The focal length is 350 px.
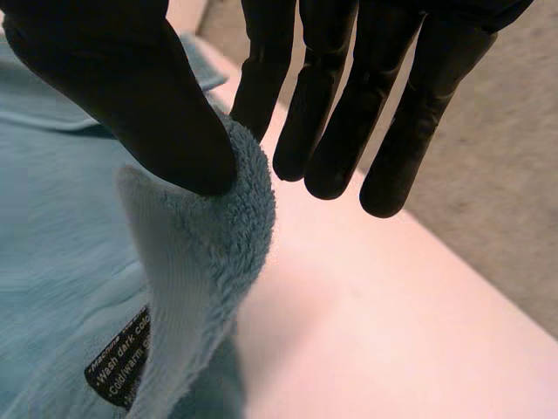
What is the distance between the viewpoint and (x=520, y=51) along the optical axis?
545 mm

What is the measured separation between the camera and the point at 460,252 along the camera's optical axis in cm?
64.9

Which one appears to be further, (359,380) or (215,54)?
(215,54)

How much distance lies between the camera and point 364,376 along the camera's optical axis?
0.31 metres

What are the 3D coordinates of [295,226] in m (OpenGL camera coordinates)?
(0.024, -0.025, -0.438)

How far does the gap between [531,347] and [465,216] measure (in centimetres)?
23.1

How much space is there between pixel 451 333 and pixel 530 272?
28.1cm

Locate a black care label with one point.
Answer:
[118,367]

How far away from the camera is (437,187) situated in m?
0.65

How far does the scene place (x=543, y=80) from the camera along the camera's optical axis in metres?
0.54

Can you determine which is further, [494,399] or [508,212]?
[508,212]

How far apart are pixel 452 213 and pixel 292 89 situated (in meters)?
0.43

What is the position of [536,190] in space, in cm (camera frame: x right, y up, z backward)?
(43.3, 2.6, -56.4)

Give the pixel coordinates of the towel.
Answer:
[201,263]

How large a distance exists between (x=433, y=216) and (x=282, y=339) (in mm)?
484

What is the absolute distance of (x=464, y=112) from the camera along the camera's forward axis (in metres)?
0.60

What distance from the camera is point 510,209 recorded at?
0.59 metres

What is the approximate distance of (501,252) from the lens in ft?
2.00
